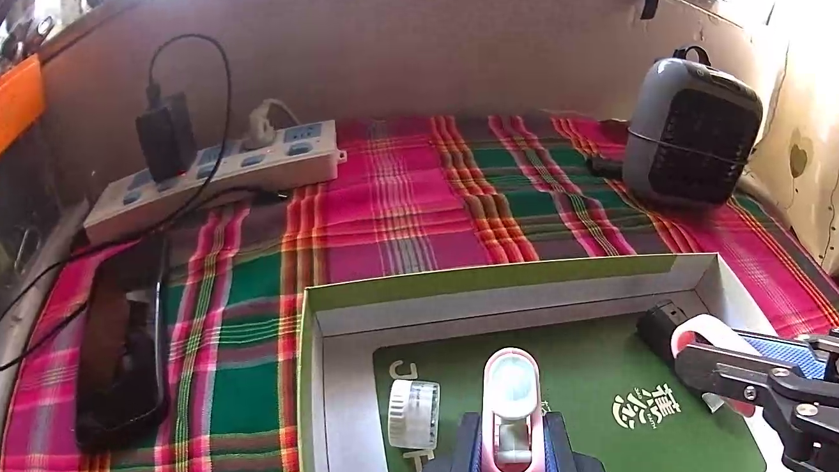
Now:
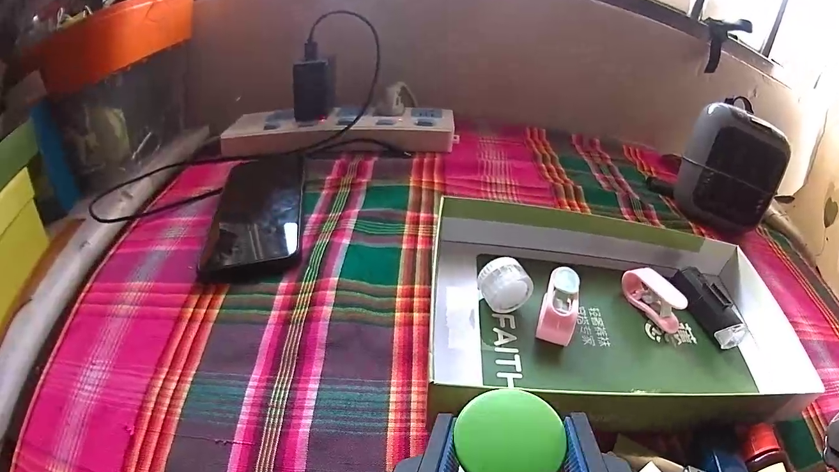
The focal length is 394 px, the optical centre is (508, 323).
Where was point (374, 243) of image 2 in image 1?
[245, 360]
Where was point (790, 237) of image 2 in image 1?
[760, 199]
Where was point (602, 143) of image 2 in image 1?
[526, 120]
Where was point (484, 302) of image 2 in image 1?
[390, 442]
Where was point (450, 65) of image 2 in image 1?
[327, 63]
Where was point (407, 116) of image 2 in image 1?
[278, 144]
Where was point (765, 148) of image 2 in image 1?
[731, 109]
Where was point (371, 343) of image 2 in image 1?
out of view
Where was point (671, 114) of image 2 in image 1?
[605, 72]
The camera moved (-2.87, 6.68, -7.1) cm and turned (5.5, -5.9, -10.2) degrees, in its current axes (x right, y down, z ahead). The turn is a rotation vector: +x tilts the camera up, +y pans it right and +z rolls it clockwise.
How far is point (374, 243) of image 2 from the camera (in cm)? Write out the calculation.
Same point in image 1: (245, 360)
Lens distortion: too large to triangulate
Depth ≈ 24.9 cm
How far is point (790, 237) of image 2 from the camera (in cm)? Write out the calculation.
Same point in image 1: (760, 199)
Lens distortion: too large to triangulate
Depth ≈ 44.2 cm
